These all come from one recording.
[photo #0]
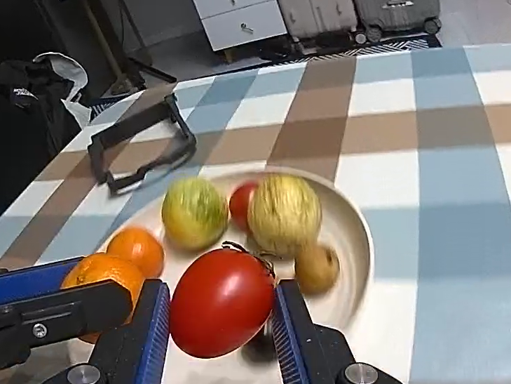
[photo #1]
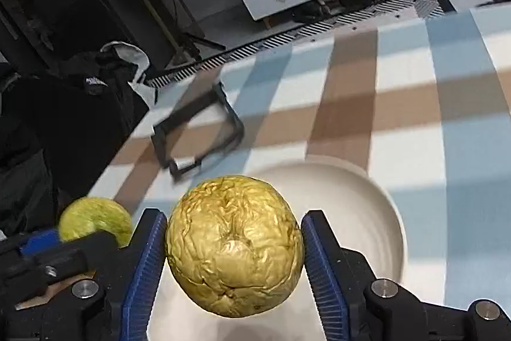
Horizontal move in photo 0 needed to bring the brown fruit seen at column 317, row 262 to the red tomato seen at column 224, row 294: left.
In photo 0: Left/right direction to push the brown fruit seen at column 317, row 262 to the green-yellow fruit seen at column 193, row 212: left.
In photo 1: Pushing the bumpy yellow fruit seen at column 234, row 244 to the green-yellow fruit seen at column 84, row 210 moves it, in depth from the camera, farther
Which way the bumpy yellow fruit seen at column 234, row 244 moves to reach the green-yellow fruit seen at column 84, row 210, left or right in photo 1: left.
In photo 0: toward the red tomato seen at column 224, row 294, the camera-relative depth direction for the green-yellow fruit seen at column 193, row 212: closer
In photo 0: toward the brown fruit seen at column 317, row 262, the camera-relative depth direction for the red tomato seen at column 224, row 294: farther
